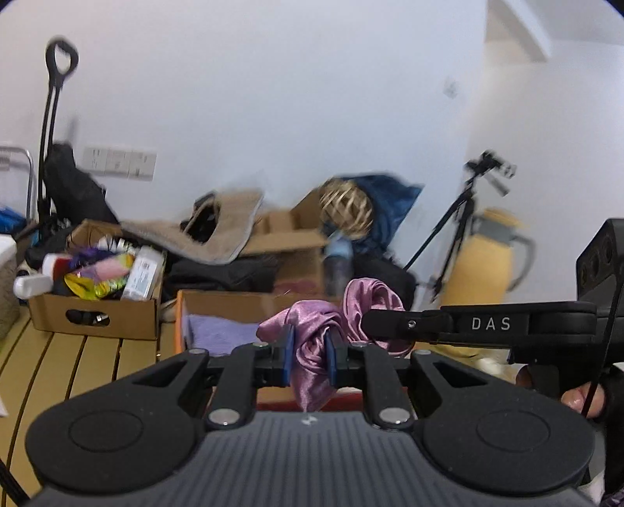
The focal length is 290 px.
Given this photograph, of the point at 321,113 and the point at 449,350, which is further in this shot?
the point at 321,113

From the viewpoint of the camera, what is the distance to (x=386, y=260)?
951 mm

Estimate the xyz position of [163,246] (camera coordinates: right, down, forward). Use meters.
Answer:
(-0.285, -0.027, 0.511)

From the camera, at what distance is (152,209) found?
2.743 ft

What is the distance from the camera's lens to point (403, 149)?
1128 millimetres

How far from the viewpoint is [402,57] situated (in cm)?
96.6

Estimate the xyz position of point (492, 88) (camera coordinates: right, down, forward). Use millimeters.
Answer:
(1390, -1318, 1614)

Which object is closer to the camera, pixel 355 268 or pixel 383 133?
pixel 355 268

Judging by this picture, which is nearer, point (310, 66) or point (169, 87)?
point (169, 87)

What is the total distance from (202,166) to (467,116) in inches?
51.12

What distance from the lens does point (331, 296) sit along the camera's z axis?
2.197 feet

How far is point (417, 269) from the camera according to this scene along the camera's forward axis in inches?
54.62

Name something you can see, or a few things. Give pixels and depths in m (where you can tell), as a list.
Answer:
- shiny purple satin cloth (371, 296)
- tripod (461, 214): 1.050 m

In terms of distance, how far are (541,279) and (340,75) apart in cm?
175.4

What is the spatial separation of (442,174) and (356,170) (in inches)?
19.94

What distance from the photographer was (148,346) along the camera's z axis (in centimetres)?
35.5

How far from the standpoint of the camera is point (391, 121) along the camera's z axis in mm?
1061

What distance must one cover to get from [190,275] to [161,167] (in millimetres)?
525
